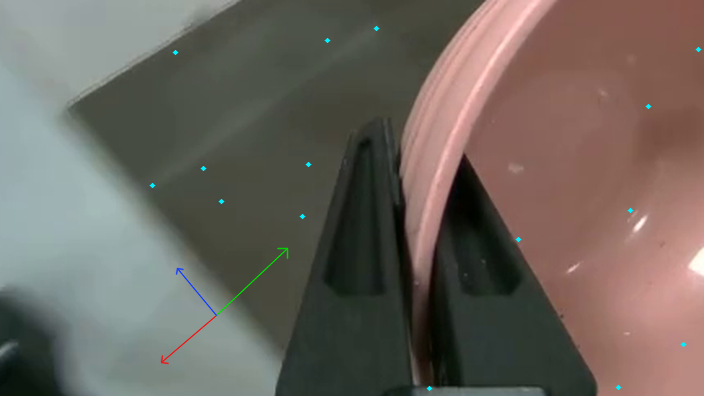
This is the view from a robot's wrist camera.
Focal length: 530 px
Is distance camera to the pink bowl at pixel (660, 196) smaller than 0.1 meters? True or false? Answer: False.
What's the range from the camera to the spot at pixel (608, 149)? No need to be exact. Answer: 0.16 meters.
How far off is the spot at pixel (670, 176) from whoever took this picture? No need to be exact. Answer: 0.16 meters.
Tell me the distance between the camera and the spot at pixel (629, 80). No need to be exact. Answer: 0.15 meters.
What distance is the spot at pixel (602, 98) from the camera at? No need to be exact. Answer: 0.15 meters.
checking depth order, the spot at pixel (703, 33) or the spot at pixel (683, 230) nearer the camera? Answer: The spot at pixel (703, 33).
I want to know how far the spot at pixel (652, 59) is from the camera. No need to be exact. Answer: 0.14 meters.
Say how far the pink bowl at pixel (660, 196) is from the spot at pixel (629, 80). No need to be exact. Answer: 0.04 meters.
